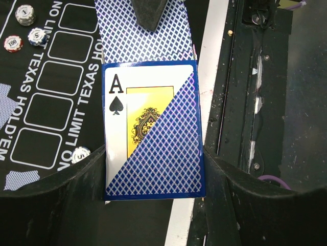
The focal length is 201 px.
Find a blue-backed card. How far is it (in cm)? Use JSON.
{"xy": [138, 46], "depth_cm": 14.1}
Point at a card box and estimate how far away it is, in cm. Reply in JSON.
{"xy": [152, 148], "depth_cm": 12.5}
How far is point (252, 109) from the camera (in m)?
0.419
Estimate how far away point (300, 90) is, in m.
0.426
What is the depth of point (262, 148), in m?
0.399
